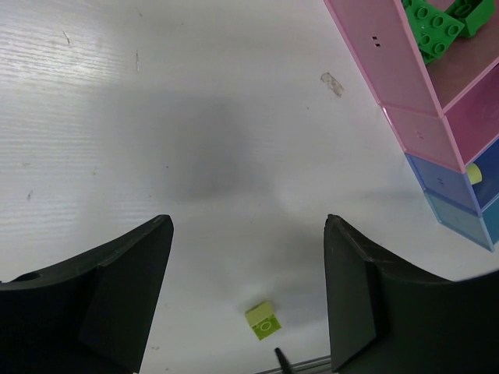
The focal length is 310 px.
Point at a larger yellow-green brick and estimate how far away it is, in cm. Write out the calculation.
Pixel: (260, 317)
Edge pixels: (255, 306), (271, 333)
Size in pixels = sqrt((271 - 255)^2 + (333 - 306)^2) = 31 px
Actual size: about 3.8 cm
Distance from the camera = focal length * actual size / size in pixels = 310 * 3.8 / 31 = 38.0 cm
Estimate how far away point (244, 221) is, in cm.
31.4
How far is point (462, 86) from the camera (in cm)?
25.7
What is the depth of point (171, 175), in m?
0.27
